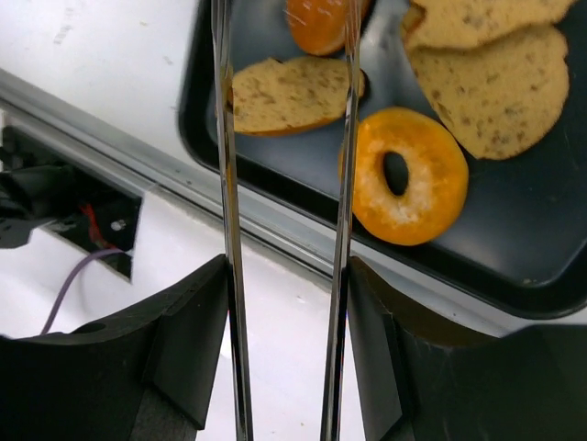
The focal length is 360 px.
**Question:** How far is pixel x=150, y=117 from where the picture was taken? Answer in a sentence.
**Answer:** Pixel x=150, y=117 sits about 34.5 centimetres away.

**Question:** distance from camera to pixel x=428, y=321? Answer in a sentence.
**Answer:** That's 8.0 centimetres.

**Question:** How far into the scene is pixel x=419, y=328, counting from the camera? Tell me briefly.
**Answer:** Depth: 7.5 centimetres.

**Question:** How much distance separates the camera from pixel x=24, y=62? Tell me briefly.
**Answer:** Approximately 38.0 centimetres.

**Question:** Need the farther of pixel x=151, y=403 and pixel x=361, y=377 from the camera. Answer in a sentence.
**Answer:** The farther one is pixel x=361, y=377.

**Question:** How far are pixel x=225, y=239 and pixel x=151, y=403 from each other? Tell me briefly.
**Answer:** Around 27.7 centimetres, point to point.

